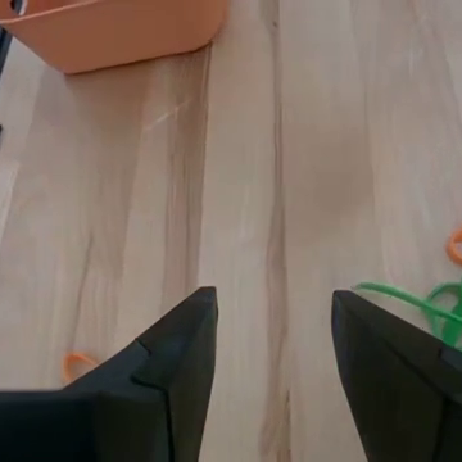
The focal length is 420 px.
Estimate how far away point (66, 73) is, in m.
0.304
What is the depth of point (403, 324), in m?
0.085
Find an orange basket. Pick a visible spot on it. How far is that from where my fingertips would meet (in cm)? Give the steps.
Where the fingertips would meet: pixel (279, 304), depth ~ 10.9 cm
Orange basket: pixel (85, 34), depth ~ 26.2 cm
Forward = object depth - fingertip depth = 26.2 - 10.9 = 15.3 cm
Right of the fingertips ~ -10.8 cm
Down from the fingertips ~ -14.5 cm
Straight-line distance = sqrt(forward**2 + right**2 + down**2) = sqrt(15.3**2 + (-10.8)**2 + (-14.5)**2) = 23.7 cm
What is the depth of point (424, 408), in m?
0.064
